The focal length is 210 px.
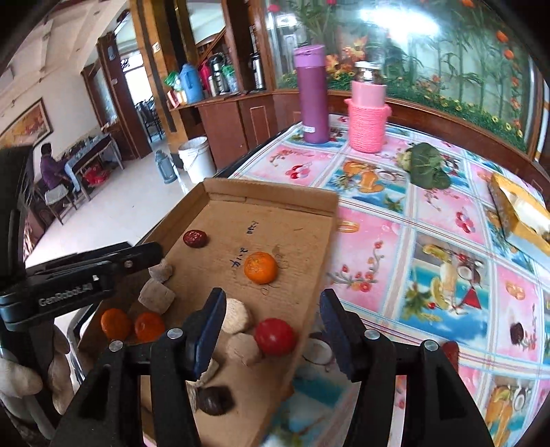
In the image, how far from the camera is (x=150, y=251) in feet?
0.46

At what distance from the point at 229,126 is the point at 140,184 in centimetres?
154.3

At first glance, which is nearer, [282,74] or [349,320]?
[349,320]

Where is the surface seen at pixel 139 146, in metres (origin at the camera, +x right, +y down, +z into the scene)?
(-2.224, -1.534, 2.808)

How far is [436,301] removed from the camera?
160 millimetres

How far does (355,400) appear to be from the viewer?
12.1 cm

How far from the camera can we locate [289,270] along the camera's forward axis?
0.21 meters

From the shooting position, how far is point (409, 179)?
0.30m

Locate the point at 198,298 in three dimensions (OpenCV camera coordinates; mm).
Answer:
(-76, 63, 203)

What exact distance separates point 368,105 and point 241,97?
1.19 meters

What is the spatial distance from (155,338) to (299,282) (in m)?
0.15

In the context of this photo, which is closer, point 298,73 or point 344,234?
point 344,234

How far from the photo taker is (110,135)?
2418mm

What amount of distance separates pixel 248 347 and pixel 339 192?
0.24m

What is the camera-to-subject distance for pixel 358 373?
0.06 m

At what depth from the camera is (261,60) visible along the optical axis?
1055 mm

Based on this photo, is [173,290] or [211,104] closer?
[173,290]

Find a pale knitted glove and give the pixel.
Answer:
(21, 378)
